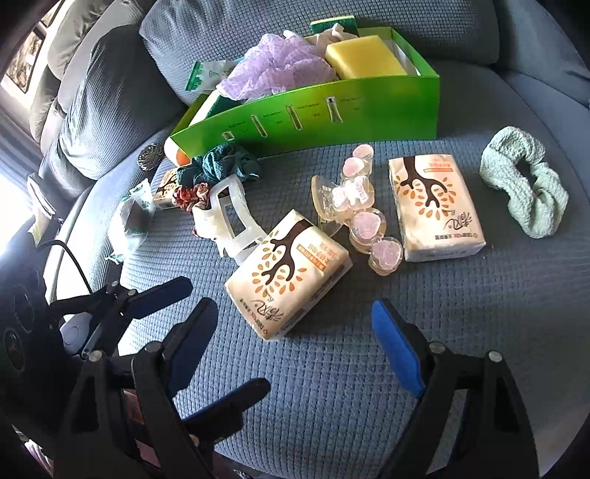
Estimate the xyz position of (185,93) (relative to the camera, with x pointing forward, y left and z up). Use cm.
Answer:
(35.9, 23.4, 31.2)

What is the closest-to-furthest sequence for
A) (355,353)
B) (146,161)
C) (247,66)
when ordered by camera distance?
(355,353) → (247,66) → (146,161)

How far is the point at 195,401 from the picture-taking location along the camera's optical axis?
145 mm

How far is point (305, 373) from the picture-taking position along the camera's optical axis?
0.428ft

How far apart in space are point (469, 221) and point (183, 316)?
0.235m

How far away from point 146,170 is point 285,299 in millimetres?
405

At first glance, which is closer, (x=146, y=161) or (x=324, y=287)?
(x=324, y=287)

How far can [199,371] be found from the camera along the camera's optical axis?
156 mm

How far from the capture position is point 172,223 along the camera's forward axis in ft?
0.796

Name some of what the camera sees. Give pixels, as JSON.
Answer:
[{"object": "clear clip", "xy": [358, 217]}]

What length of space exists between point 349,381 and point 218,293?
0.400 ft

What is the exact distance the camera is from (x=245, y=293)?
140 mm

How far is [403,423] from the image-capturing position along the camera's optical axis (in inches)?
3.74

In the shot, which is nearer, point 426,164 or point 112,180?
point 426,164

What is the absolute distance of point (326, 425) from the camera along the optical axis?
11.1 centimetres

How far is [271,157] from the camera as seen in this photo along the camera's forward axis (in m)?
0.226

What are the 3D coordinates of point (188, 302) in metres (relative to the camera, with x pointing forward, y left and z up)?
(0.186, 0.099, -0.056)

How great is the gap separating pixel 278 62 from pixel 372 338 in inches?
9.93
